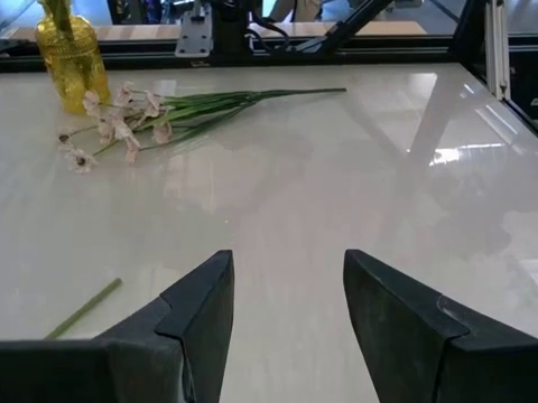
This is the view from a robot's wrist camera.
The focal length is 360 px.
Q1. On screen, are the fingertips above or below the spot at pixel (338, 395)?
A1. above

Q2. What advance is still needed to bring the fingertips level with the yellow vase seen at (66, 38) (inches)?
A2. 14

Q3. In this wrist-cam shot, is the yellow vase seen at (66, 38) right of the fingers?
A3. no

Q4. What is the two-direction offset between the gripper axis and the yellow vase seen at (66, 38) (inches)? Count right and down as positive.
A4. -9, -4

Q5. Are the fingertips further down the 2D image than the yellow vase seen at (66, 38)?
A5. yes

